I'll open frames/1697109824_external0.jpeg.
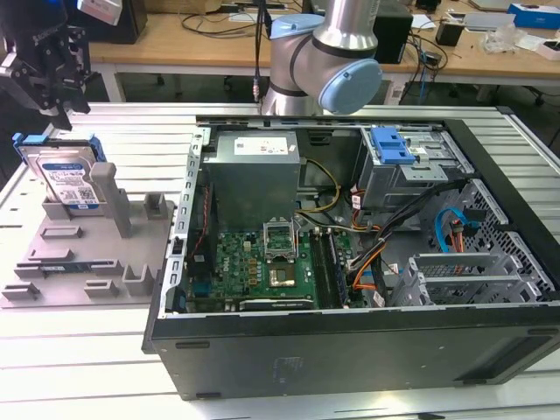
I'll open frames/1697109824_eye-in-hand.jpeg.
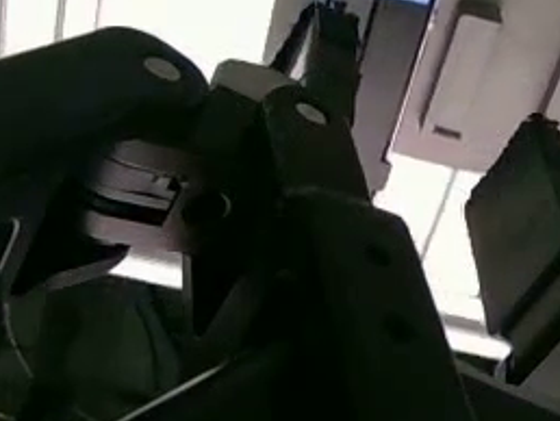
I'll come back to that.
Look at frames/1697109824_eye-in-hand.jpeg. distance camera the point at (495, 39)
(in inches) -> 13.3
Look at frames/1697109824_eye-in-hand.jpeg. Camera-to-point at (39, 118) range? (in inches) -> 3.6
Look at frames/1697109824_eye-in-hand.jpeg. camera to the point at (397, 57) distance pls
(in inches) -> 7.5
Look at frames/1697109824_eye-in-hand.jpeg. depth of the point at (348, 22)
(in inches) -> 5.6
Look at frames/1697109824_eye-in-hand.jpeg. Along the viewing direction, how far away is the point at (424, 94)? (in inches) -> 13.9
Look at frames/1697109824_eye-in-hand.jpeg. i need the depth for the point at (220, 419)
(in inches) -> 3.0
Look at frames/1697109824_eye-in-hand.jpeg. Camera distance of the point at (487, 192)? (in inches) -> 5.9
